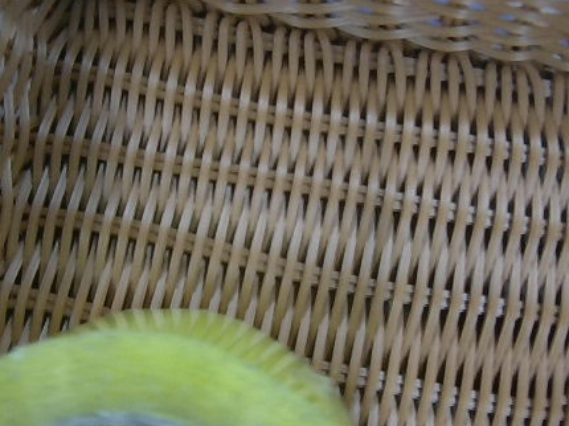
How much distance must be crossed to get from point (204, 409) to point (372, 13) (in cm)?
11.8

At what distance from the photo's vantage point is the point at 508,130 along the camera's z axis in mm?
185

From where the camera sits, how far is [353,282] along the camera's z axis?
0.582 feet

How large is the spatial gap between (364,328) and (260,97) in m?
0.07

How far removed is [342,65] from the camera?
18.5cm

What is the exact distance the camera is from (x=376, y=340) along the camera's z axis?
0.18 metres

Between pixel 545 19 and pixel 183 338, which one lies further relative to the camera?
pixel 545 19

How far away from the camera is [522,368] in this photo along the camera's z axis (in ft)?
0.58

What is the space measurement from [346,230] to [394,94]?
4.4 centimetres

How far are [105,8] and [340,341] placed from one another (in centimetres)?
12.1

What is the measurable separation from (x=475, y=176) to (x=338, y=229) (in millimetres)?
43

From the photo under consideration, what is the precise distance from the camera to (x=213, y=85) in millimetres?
180

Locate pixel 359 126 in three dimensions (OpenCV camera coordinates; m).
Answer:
(0.022, -0.026, 0.182)

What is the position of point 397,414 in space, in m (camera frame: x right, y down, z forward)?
(0.032, 0.057, 0.175)

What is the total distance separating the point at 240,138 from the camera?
178mm

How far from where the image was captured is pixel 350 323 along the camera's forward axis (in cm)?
17.7

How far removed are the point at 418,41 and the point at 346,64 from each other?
2.2cm

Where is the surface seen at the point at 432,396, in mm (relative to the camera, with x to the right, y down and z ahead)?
(42, 52, 175)

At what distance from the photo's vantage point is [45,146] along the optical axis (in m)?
0.18

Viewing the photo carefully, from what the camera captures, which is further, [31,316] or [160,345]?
[31,316]

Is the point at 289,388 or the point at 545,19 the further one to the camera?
the point at 545,19
